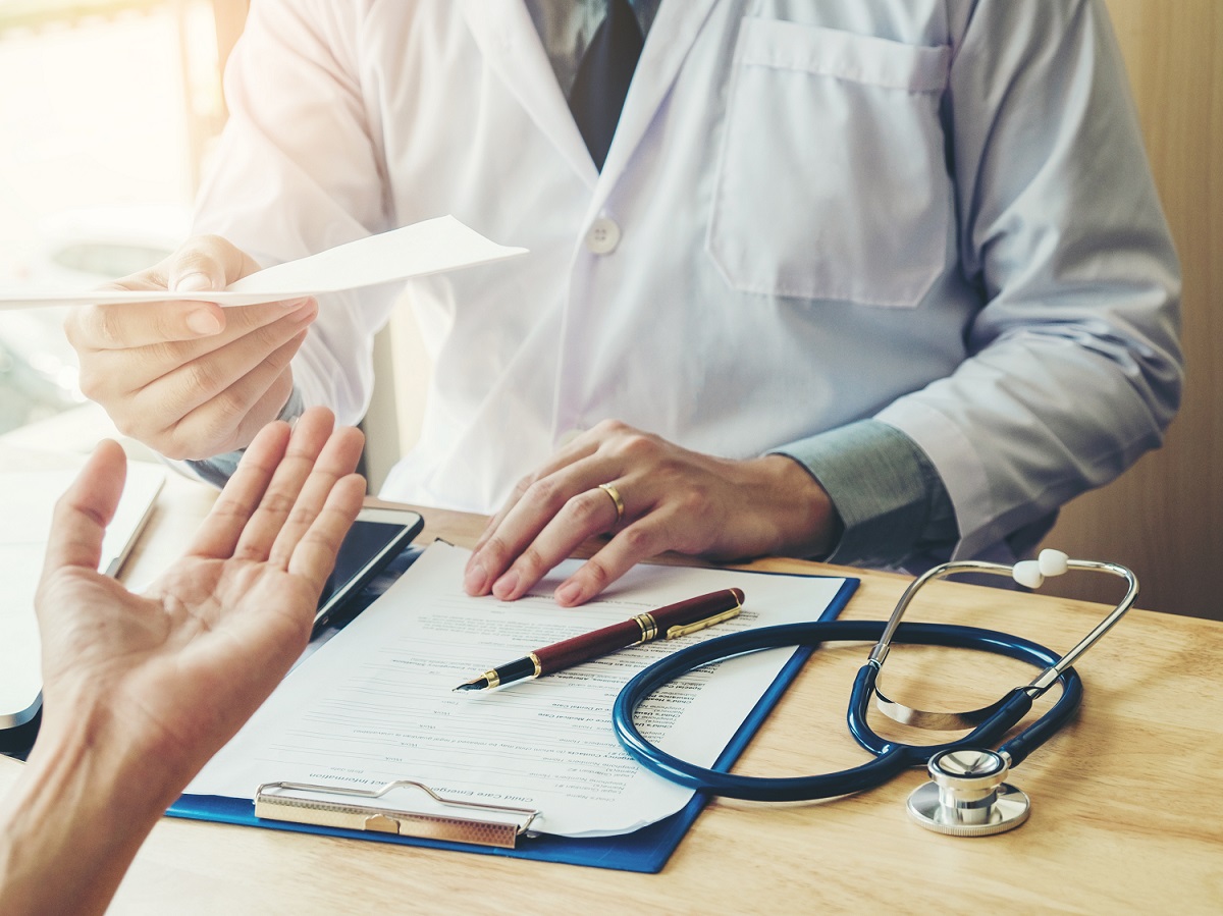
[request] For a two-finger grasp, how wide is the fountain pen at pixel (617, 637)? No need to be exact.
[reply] 1 centimetre
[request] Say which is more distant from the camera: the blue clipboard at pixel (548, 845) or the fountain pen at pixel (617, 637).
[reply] The fountain pen
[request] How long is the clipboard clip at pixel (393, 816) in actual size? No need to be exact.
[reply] 11 centimetres
